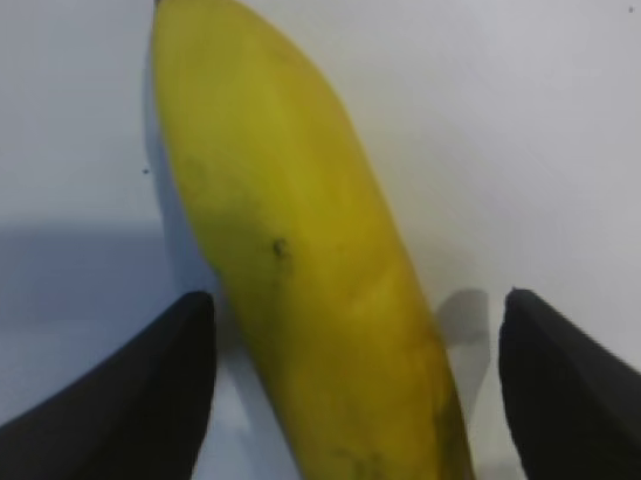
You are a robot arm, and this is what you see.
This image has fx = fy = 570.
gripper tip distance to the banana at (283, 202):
5 cm.
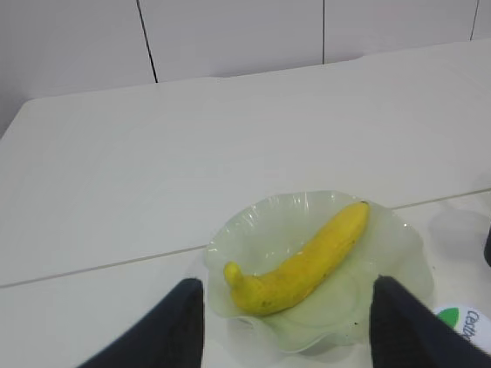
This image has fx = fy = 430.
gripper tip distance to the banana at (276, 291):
29 cm.
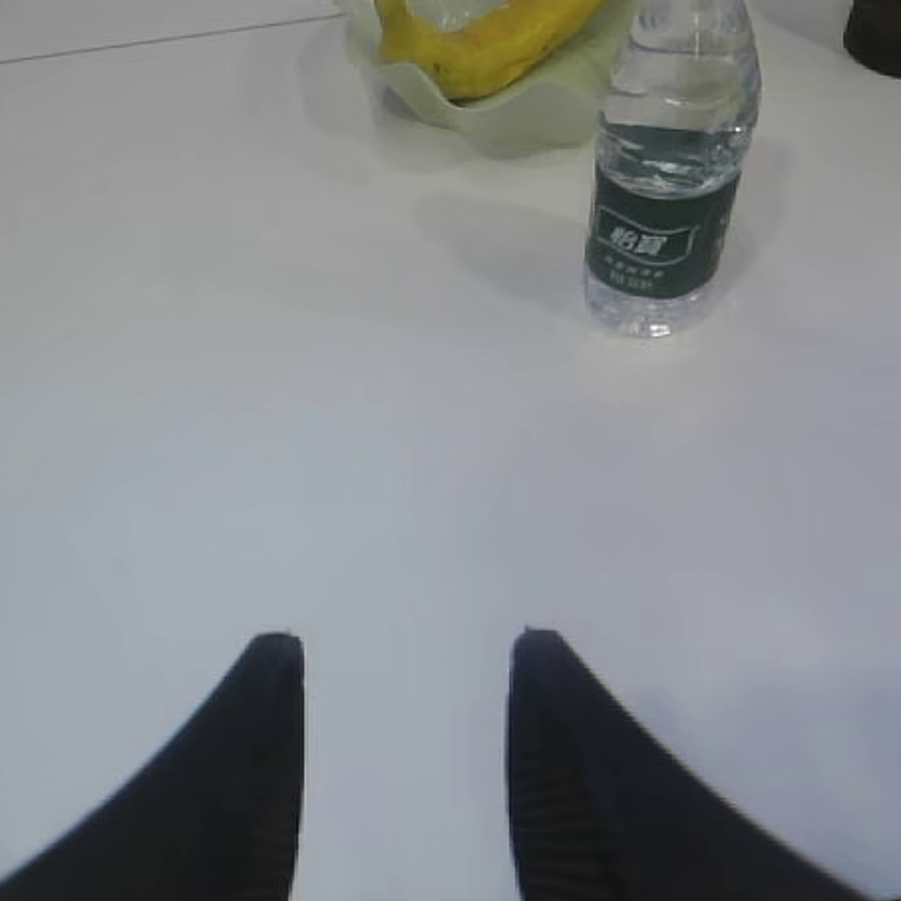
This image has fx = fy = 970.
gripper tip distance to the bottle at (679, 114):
31 cm.
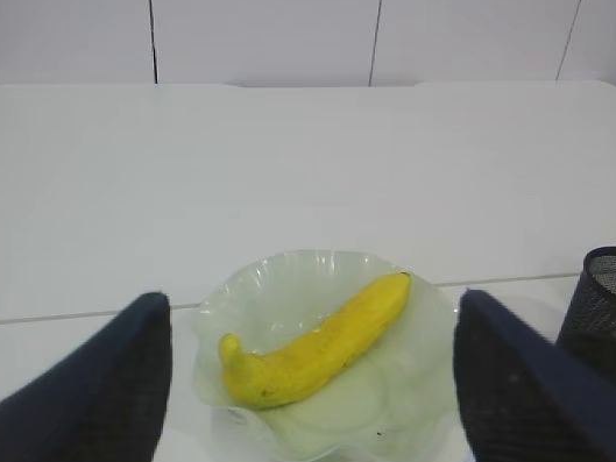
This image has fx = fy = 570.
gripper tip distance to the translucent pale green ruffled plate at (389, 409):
36 cm.
